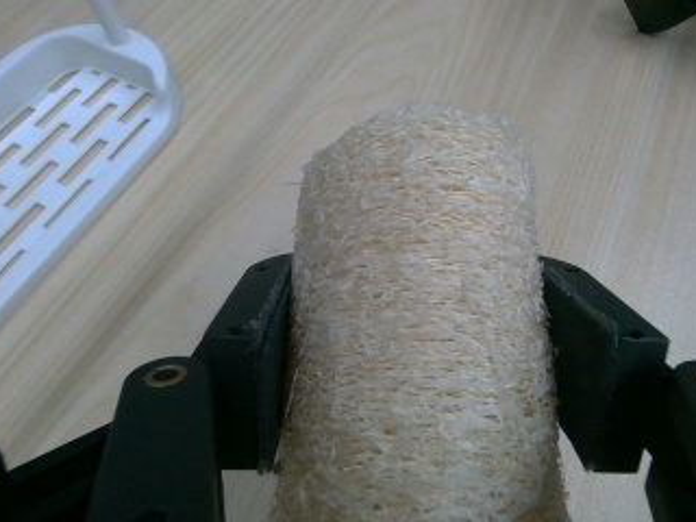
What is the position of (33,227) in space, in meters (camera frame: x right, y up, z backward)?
(-0.105, 0.011, -0.162)

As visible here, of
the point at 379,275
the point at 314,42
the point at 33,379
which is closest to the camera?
the point at 379,275

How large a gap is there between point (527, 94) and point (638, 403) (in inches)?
5.99

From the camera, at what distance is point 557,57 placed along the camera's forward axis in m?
0.196

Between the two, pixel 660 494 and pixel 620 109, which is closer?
pixel 660 494

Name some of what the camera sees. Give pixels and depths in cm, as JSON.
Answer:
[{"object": "pale loofah", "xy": [420, 327], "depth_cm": 5.8}]

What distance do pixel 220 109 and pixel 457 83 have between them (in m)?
0.095

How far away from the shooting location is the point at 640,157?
17.1 cm

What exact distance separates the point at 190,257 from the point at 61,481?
0.100m

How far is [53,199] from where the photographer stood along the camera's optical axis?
0.167 m

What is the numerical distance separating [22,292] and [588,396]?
0.160m

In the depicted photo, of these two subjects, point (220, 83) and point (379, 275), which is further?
point (220, 83)

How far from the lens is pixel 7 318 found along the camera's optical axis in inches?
5.89

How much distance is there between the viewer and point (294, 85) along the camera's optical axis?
0.627 ft

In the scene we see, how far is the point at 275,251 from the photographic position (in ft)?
0.517

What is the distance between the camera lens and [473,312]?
2.35 inches

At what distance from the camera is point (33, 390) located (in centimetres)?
13.9

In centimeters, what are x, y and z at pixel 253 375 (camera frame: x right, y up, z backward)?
(-1.3, -1.6, -6.8)
